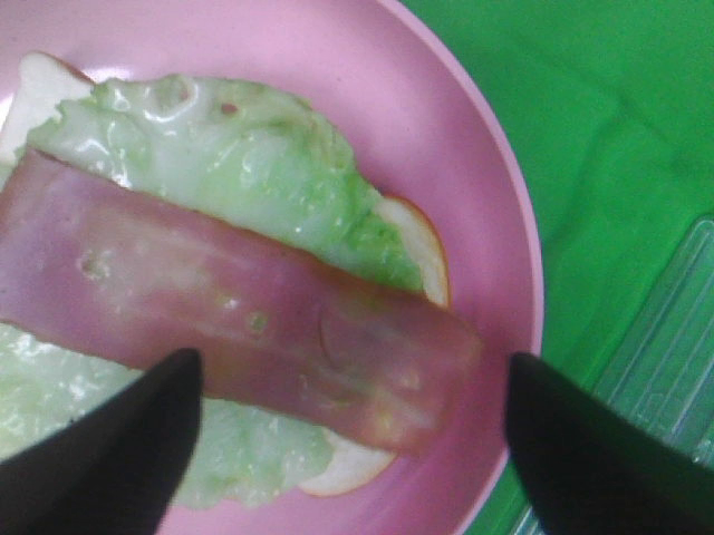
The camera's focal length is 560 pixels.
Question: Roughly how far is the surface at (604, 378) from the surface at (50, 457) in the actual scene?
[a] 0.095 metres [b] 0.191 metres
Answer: [b]

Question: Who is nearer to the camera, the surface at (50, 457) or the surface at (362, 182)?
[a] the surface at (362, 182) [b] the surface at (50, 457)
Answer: [b]

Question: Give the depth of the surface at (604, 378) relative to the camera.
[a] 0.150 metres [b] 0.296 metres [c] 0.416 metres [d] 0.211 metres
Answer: [d]

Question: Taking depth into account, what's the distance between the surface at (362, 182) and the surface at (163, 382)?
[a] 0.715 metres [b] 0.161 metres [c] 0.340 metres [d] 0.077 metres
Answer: [d]

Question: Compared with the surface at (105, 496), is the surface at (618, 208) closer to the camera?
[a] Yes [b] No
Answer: [b]

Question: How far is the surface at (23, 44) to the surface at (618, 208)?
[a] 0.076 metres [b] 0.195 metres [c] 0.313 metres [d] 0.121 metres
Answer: [b]

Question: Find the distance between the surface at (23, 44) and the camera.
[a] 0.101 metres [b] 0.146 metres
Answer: [b]

